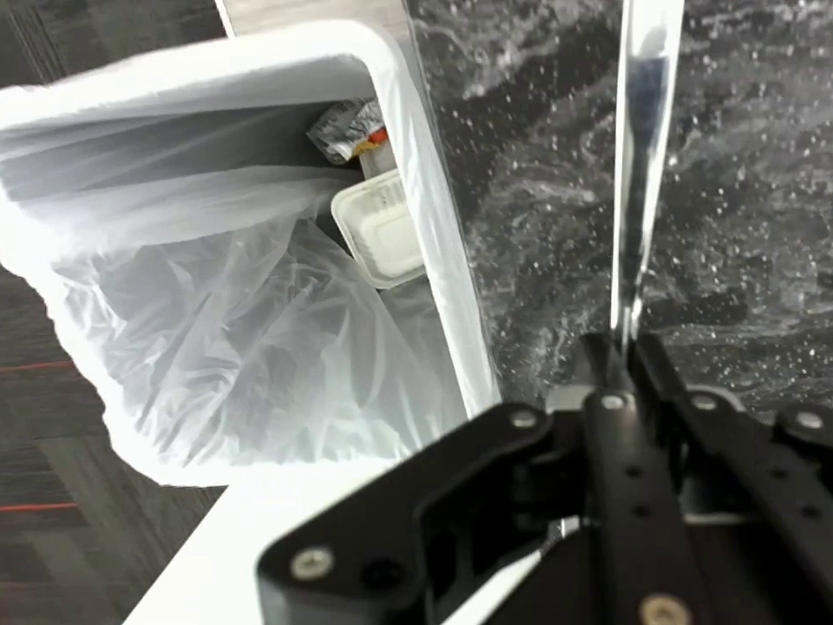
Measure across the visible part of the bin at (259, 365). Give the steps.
Physical size: about 37.0 cm
Opposite edges: (170, 50), (272, 464)
Apparent size = sqrt((272 - 170)^2 + (464 - 50)^2) = 426 px
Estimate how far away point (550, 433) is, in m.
0.124
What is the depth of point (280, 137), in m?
0.795
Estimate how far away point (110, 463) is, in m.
1.749
